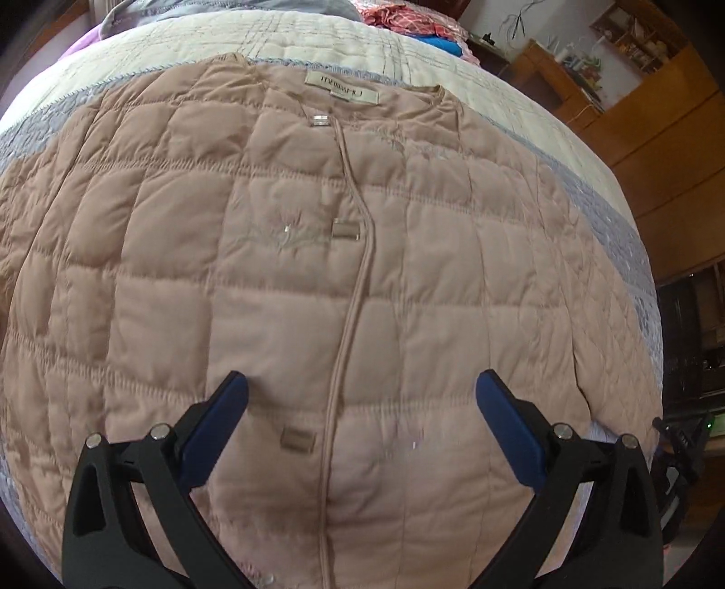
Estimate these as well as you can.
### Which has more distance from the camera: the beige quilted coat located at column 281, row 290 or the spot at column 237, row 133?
the spot at column 237, row 133

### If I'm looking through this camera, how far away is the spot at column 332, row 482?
103 mm

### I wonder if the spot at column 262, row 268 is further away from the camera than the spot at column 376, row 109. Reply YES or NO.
NO

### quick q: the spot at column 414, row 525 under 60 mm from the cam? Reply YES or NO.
NO

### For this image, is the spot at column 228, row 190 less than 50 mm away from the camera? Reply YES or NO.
NO

